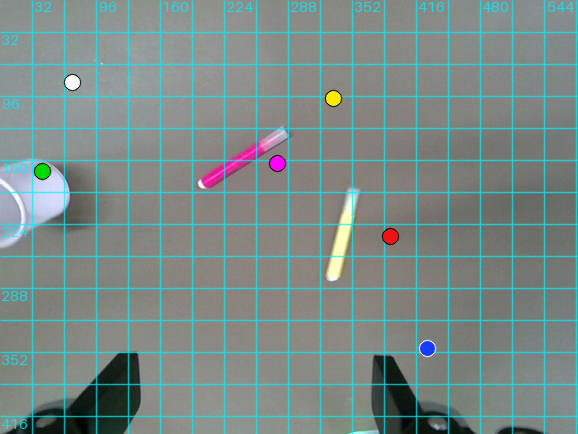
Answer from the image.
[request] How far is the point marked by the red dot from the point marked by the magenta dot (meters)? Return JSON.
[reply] {"result_m": 0.182}
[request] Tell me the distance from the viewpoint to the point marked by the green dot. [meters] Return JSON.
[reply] {"result_m": 0.512}
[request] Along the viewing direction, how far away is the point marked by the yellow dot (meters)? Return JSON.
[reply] {"result_m": 0.491}
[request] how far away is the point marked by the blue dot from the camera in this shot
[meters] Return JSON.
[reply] {"result_m": 0.595}
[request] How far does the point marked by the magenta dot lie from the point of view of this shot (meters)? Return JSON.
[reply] {"result_m": 0.520}
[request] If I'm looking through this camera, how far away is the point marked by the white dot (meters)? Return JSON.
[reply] {"result_m": 0.501}
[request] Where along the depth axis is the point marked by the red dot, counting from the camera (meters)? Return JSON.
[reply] {"result_m": 0.543}
